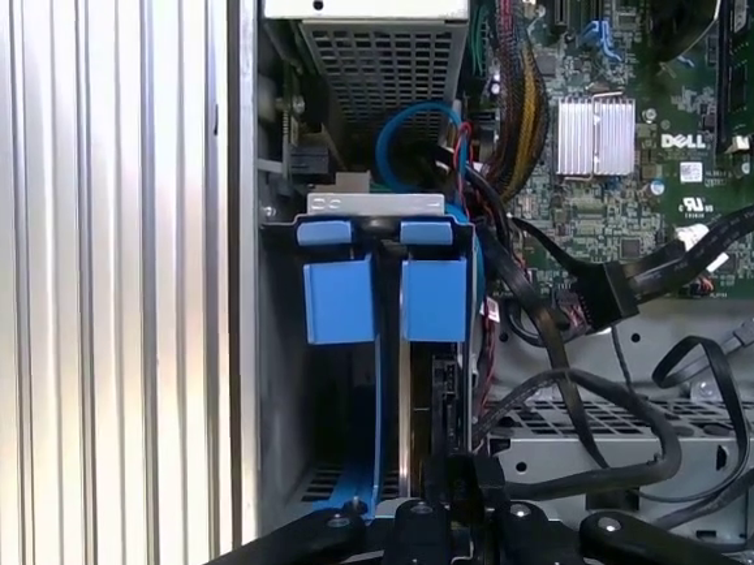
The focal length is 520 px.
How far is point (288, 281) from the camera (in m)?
0.19
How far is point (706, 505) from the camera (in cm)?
21.2
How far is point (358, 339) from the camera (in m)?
0.17
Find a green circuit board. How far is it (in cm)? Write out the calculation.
Position in the image: (603, 218)
Endpoints: (641, 254), (706, 37)
Apparent span = √((706 - 641)² + (254 - 37)²) = 227 px
Physical span ≈ 13.0 cm
Depth = focal length × physical span / apparent span = 520 × 13.0 / 227 = 29.8 cm
